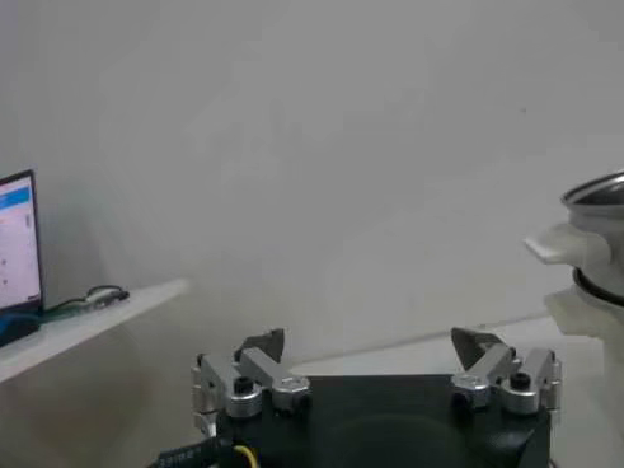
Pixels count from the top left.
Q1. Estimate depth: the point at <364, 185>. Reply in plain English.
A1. Around 68.9 centimetres.

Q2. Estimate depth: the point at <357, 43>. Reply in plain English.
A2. Around 66.2 centimetres.

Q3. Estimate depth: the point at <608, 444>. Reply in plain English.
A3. Around 34.4 centimetres.

